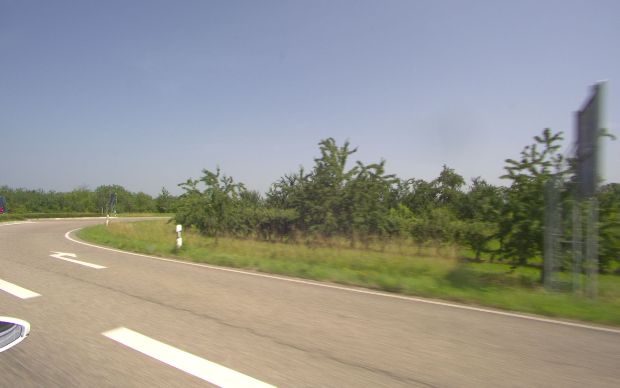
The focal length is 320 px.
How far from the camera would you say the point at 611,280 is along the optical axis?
54.7 feet

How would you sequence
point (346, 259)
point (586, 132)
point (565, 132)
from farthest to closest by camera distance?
point (565, 132), point (346, 259), point (586, 132)

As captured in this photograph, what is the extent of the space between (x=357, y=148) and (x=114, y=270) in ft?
45.8

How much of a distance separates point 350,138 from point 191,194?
481 inches

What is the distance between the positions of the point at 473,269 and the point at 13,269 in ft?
63.4

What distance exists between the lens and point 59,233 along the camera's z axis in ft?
61.7

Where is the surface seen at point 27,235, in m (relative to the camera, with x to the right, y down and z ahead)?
(-15.09, 1.80, 16.90)

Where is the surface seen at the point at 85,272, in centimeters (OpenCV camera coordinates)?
(-532, 165, 749)

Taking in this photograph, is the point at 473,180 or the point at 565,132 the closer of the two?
the point at 565,132

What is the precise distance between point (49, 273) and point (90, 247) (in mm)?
5798

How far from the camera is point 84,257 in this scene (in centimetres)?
993

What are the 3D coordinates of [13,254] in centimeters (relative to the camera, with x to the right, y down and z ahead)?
(-944, 168, 1008)

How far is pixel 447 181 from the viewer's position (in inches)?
1586

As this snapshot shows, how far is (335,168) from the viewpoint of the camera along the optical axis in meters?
16.1

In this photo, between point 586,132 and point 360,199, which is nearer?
point 586,132

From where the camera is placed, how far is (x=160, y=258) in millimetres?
10275

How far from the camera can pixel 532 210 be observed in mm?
12460

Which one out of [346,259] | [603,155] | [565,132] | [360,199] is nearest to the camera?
[603,155]

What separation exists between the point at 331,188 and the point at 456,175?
27.3m

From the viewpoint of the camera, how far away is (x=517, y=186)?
1510 cm

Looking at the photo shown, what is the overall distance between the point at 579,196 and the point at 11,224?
107 feet

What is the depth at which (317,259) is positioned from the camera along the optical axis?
30.1 ft
